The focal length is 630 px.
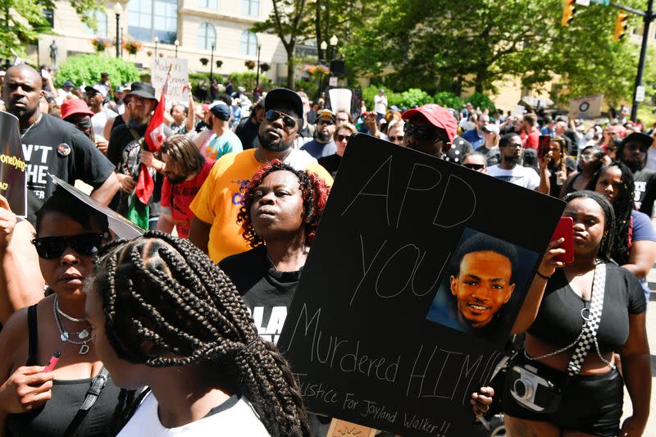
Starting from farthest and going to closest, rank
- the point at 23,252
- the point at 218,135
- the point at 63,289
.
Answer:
the point at 218,135, the point at 23,252, the point at 63,289

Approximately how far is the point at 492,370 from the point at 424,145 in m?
1.57

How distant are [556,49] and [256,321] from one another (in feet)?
115

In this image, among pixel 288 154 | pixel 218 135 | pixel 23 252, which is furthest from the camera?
pixel 218 135

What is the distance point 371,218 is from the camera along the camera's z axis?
7.92 feet

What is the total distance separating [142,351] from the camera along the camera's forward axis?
4.98 ft

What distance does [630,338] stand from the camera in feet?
11.0

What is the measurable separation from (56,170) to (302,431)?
324 centimetres

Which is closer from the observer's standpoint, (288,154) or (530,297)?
(530,297)

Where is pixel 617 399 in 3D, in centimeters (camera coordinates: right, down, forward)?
(149, 93, 326)

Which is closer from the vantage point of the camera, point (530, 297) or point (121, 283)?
point (121, 283)

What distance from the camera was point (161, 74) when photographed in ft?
32.5

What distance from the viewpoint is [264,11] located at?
216 feet

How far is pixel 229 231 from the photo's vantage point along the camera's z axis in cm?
360

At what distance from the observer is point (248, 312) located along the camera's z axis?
1688mm

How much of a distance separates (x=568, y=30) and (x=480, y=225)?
114 ft

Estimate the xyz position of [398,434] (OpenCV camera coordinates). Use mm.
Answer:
(281, 855, 2506)

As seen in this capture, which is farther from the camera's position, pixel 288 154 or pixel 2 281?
pixel 288 154

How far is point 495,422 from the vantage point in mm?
4516

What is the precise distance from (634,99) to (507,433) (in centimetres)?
2211

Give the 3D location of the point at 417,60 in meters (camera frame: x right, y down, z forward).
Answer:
(5.17, -9.12, 36.44)

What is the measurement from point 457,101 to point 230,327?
27190 millimetres

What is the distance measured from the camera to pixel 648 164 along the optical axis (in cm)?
829
